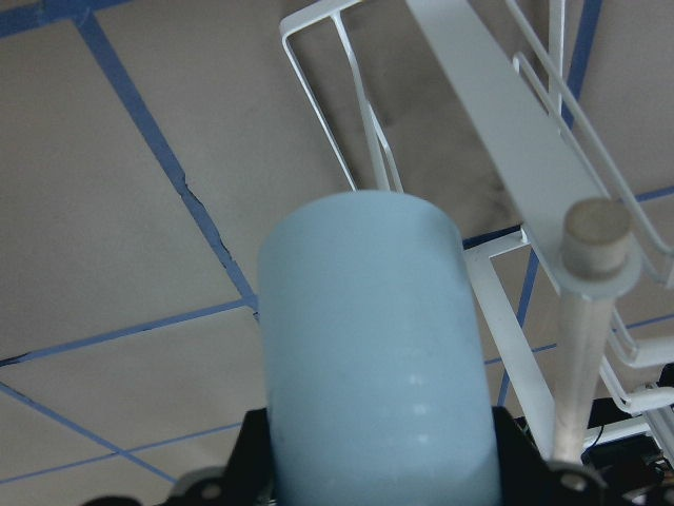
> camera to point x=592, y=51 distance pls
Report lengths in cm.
26.8 cm
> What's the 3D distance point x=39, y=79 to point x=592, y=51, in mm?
284 mm
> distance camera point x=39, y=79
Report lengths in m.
0.228 m
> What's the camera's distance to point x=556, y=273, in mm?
118 mm
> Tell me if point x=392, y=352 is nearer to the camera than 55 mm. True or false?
false
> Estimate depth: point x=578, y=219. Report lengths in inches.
4.2 in
